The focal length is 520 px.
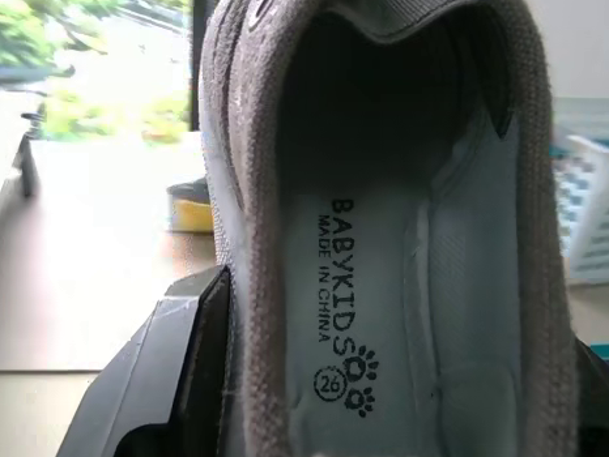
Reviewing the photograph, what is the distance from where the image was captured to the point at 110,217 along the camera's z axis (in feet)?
1.530

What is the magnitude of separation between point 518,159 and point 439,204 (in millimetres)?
35

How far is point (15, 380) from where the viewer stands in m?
0.296

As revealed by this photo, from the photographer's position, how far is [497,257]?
78 mm

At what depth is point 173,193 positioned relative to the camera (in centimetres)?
43.3

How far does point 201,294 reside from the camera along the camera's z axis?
0.272 feet

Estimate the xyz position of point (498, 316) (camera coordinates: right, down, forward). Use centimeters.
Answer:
(2.8, 1.3, 7.5)

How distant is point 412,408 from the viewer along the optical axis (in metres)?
0.099

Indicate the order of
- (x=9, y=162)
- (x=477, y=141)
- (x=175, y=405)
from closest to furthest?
(x=175, y=405) < (x=477, y=141) < (x=9, y=162)

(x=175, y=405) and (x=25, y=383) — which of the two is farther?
(x=25, y=383)

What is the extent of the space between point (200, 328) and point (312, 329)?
0.128 ft

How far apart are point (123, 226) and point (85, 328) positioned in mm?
134

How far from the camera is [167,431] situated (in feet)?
0.194

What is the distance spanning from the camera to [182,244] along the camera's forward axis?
0.442 m

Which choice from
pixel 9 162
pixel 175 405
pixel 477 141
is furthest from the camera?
pixel 9 162

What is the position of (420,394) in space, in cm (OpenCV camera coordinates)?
(2.3, 3.3, 10.0)

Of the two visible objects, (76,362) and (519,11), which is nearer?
(519,11)

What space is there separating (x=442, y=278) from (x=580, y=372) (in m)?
0.034

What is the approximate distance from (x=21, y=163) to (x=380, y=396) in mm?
451

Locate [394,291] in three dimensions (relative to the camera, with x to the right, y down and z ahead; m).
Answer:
(0.019, 0.014, 0.111)

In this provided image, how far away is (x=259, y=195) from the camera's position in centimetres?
6.6

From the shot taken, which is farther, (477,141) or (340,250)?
(340,250)
